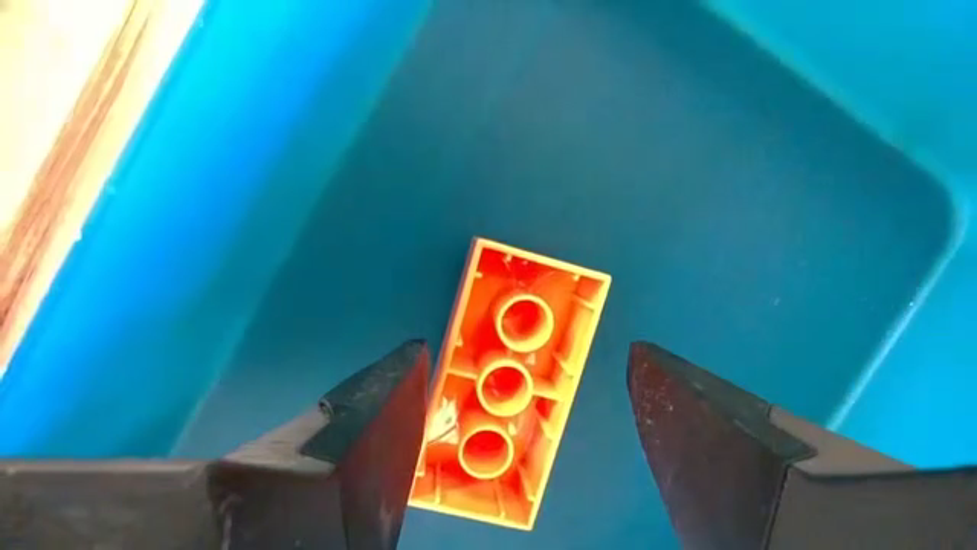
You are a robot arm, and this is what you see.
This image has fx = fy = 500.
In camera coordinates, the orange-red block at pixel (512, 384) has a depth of 124 mm.
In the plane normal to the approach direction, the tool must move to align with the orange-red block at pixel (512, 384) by 5 mm to the left and 11 mm down.
